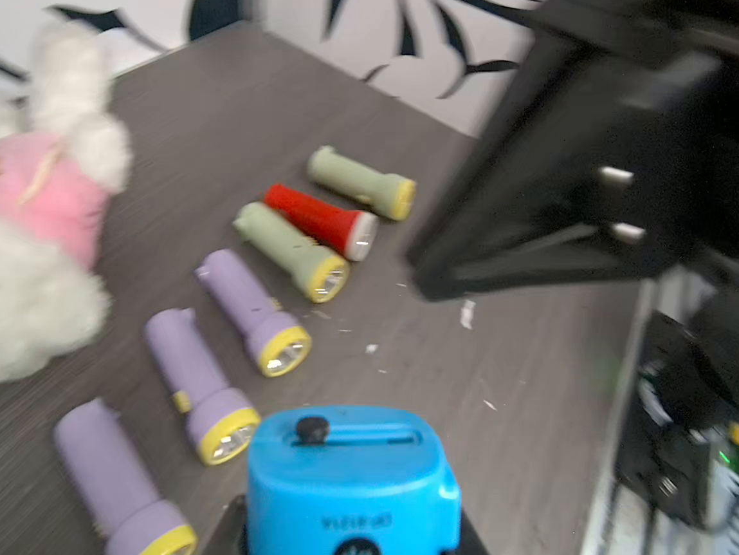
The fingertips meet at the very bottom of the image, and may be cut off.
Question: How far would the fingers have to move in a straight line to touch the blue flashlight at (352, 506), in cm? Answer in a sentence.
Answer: Measured at the fingertips, my distance to the blue flashlight at (352, 506) is 3.4 cm.

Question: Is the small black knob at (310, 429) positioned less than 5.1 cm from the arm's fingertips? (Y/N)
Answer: Y.

